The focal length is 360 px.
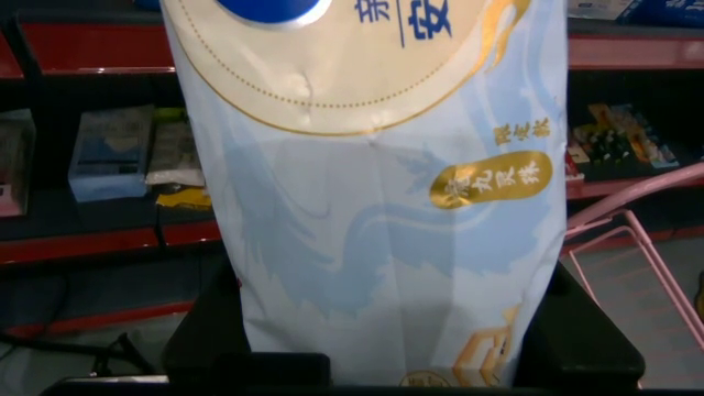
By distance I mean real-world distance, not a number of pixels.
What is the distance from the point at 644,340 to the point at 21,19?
1.764 meters

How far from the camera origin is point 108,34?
12.19 inches

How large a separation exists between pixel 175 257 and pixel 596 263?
57.96 inches

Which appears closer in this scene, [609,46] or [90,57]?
[90,57]

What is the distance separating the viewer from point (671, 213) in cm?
130.7

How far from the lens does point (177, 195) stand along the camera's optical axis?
691 mm

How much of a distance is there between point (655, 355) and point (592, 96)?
96.1cm

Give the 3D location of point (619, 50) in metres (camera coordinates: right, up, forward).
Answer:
(0.338, 0.187, 0.448)

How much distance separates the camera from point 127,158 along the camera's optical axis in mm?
666

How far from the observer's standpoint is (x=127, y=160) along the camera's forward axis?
66.6 cm

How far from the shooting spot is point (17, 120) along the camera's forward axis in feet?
2.216

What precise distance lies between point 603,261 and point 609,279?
71 millimetres

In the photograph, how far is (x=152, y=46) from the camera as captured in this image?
12.59 inches

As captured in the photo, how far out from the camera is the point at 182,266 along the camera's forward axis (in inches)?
40.71

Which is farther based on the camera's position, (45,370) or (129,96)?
(45,370)

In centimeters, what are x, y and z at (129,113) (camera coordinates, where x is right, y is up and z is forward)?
(-43.9, 17.1, 71.7)

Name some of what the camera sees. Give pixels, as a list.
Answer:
- pink cart (649,253)

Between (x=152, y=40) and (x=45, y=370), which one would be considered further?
(x=45, y=370)
